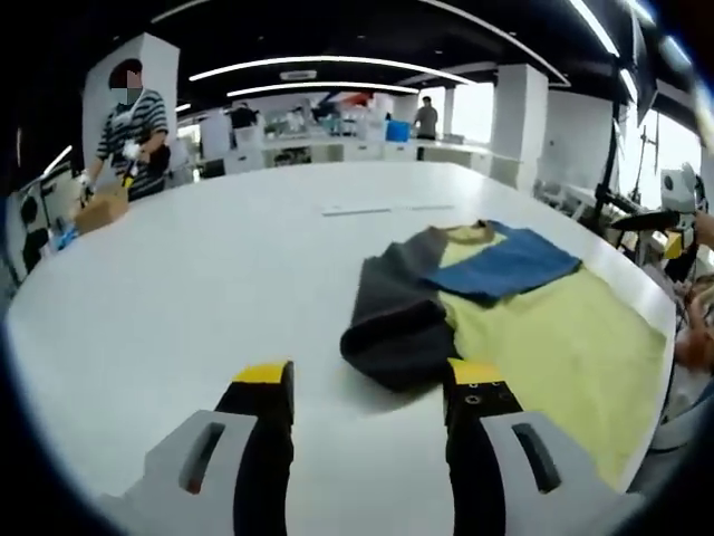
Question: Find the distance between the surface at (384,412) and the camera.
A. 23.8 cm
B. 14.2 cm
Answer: B

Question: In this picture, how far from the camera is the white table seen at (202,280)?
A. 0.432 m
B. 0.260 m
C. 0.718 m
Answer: B

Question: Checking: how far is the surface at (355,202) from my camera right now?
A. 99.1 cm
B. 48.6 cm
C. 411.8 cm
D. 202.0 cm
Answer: B

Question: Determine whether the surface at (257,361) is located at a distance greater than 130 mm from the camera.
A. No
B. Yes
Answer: B

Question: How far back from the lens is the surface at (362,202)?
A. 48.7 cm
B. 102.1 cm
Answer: A

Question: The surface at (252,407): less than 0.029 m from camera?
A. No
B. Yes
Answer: A

